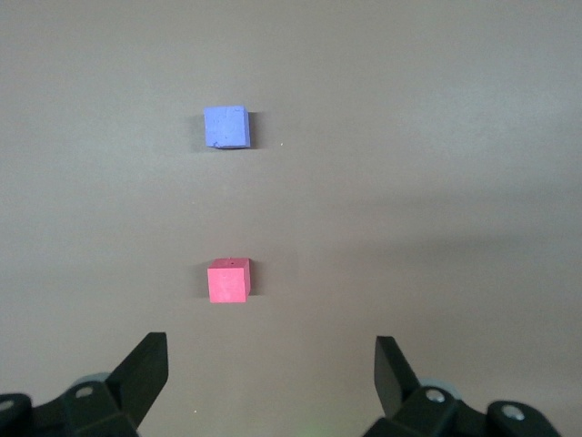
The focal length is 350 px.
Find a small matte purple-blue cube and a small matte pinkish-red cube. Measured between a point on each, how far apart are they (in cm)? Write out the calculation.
Small matte purple-blue cube: pixel (226, 127), depth ≈ 53.4 cm
Small matte pinkish-red cube: pixel (228, 279), depth ≈ 57.5 cm
Gap across the image ≈ 23.7 cm
Depth gap = 57.5 - 53.4 = 4.1 cm
Total distance = √(gap across the image² + depth gap²) = √(23.7² + 4.1²) = 24.1 cm
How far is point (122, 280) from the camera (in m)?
0.64
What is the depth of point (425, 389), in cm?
10.8
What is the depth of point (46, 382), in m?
0.67
